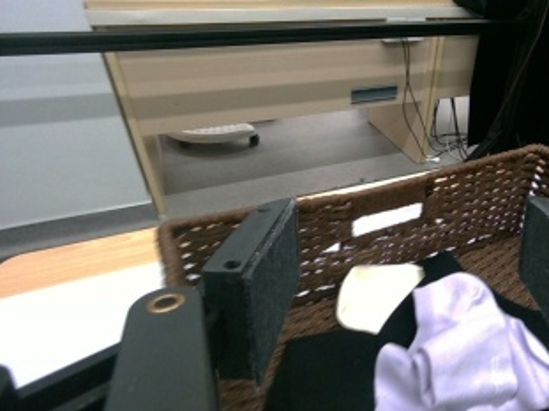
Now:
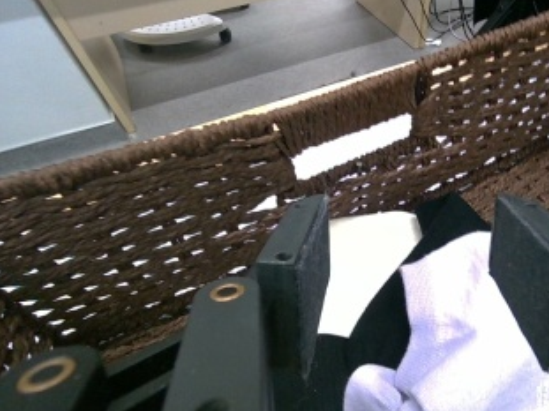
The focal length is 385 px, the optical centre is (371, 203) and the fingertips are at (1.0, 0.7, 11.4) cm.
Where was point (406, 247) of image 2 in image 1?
[414, 283]
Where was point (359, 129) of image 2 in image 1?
[392, 209]
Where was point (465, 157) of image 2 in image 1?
[454, 235]
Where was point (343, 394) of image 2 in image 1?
[374, 364]
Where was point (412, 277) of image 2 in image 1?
[420, 296]
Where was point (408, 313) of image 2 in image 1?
[416, 316]
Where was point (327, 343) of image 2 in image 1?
[365, 337]
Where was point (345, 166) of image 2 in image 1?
[380, 231]
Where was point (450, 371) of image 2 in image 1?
[442, 341]
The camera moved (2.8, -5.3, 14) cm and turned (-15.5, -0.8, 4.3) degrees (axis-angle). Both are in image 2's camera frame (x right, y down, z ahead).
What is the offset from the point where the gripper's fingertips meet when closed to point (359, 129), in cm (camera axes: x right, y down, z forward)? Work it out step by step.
Match in image 1: (392, 209)
Lens distortion: small
Corrected for the turn = (392, 209) rotated by (15.5, 0.8, -4.3) degrees = (395, 101)
Disparity in x = 395 - 359 = 36 px
Pixels from centre = 395 - 371 = 24 px
Depth = (focal length * move right - pixels from centre * move ahead) / disparity = (385 * 2.8 - 24 * 14) / 36 = (1078 - 336) / 36 = 742 / 36 = 20.6 cm
Right of the camera = (x - centre x) * depth / focal length = (359 - 371) * 20.6 / 385 = -0.6 cm
Down from the camera = (y - centre y) * depth / focal length = (129 - 203) * 20.6 / 385 = -4.0 cm
Offset = (right, down, depth) - fingertips = (-0.6, -4.0, 20.6) - (1.0, 0.7, 11.4) = (-1.6, -4.7, 9.2) cm
Is that point where the fingertips would close? no
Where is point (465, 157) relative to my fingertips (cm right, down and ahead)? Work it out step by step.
Match in image 1: (454, 235)
Lens distortion: small
Corrected for the turn = (454, 235) rotated by (15.5, 0.8, -4.3) degrees = (459, 123)
Disparity in y = 123 - 157 = -34 px
Pixels from centre = 123 - 203 = -80 px
Depth = (focal length * move down - pixels from centre * move ahead) / disparity = (385 * (-5.3) - (-80) * 14) / (-34) = (-2040.5 - (-1120)) / (-34) = -920.5 / (-34) = 27.1 cm
Right of the camera = (x - centre x) * depth / focal length = (465 - 371) * 27.1 / 385 = 6.6 cm
Down from the camera = (y - centre y) * depth / focal length = (157 - 203) * 27.1 / 385 = -3.2 cm
Offset = (right, down, depth) - fingertips = (6.6, -3.2, 27.1) - (1.0, 0.7, 11.4) = (5.6, -3.9, 15.7) cm
Is that point where the fingertips would close? no
